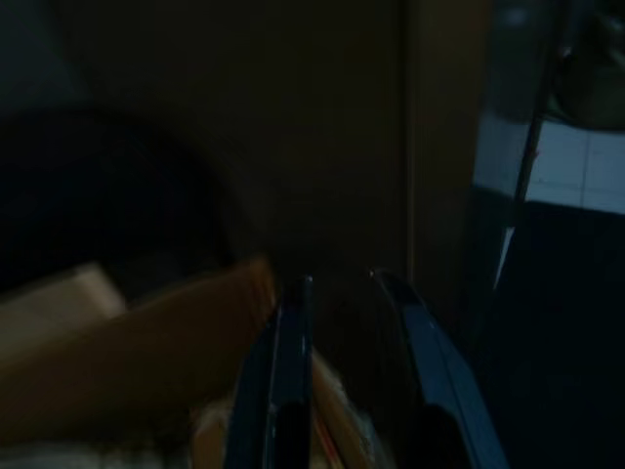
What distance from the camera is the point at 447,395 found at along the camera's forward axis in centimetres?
6.8

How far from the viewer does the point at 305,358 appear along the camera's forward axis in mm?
77

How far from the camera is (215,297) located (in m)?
0.392

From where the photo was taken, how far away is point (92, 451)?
1.256 feet

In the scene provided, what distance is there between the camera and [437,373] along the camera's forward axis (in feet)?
0.235

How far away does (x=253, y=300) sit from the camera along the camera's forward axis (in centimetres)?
41.0

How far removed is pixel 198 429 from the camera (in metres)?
0.387

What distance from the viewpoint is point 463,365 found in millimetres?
75

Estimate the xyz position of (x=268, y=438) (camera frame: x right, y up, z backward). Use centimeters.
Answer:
(-0.7, -3.3, -6.4)

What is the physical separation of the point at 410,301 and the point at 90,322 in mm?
355

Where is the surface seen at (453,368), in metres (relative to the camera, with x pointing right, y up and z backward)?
(0.026, -0.025, -0.073)

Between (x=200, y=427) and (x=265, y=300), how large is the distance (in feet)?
0.446

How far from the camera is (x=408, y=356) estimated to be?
75 mm

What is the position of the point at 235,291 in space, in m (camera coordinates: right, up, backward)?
(-0.074, -0.061, -0.397)

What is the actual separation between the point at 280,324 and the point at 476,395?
3.9 centimetres
